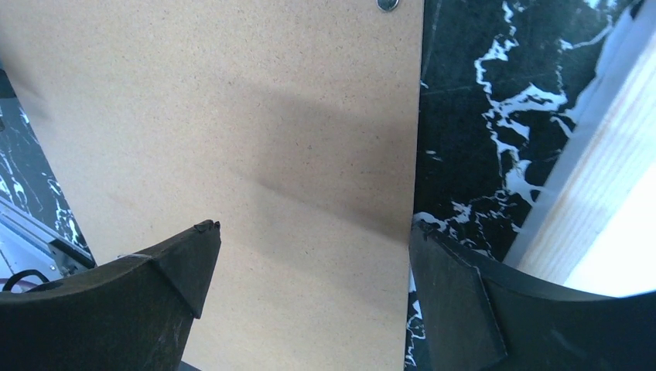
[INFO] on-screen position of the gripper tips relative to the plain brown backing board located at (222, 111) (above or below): Below.
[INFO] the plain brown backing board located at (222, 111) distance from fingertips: 8 centimetres.
